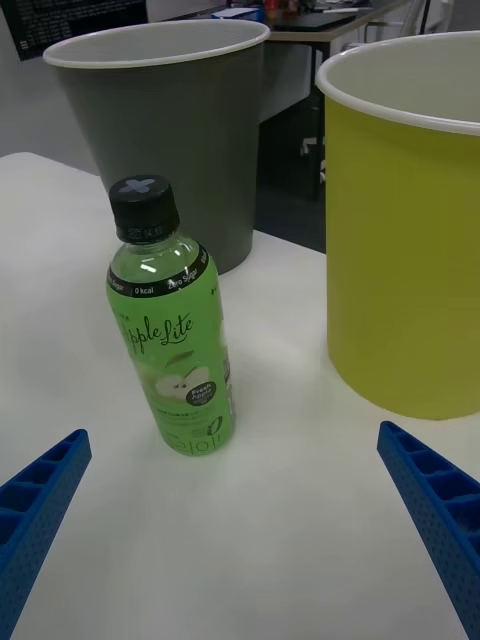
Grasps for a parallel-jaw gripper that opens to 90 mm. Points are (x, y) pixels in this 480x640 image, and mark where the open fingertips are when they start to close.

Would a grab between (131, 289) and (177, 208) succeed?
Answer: Yes

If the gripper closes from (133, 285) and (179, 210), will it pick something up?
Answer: Yes

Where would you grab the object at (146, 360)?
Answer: [[98, 256], [204, 239]]

